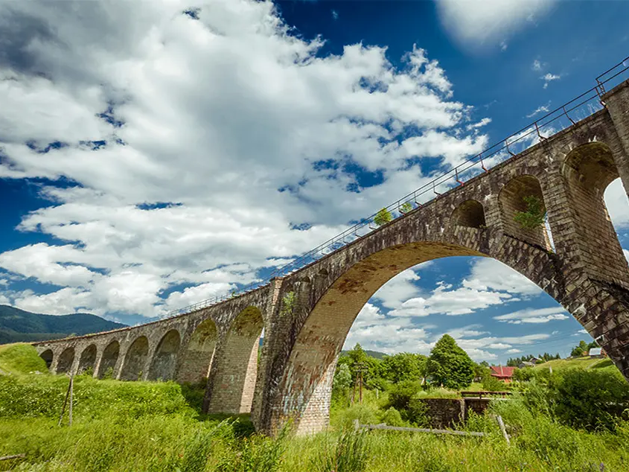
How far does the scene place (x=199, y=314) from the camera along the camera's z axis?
1115 inches

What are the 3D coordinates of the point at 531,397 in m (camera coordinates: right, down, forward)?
(9.12, 6.77, 14.32)

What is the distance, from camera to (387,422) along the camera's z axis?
21.7 m

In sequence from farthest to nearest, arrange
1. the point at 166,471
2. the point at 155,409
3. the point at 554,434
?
the point at 155,409
the point at 554,434
the point at 166,471

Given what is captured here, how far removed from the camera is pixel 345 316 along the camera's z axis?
20029 millimetres

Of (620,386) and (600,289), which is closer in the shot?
(600,289)

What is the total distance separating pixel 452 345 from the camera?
1710 inches

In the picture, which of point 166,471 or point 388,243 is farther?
point 388,243

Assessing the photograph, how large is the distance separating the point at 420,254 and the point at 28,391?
2308 centimetres

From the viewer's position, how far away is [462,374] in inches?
1622

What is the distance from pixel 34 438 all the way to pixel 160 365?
19.6m

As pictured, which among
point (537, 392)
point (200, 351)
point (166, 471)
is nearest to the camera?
point (166, 471)

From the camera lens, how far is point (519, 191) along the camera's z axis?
38.0ft

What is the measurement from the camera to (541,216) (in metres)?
10.9

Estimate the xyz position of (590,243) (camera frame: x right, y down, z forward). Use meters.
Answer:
(7.58, 0.20, 9.32)

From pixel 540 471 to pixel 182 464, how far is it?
6292mm

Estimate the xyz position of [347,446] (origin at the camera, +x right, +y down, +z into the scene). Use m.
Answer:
(0.70, 4.37, 7.20)

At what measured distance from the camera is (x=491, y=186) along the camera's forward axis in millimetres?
11701

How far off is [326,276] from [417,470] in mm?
12003

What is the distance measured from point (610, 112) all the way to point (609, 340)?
5.71 metres

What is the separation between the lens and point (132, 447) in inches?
386

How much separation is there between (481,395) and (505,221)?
45.6 ft
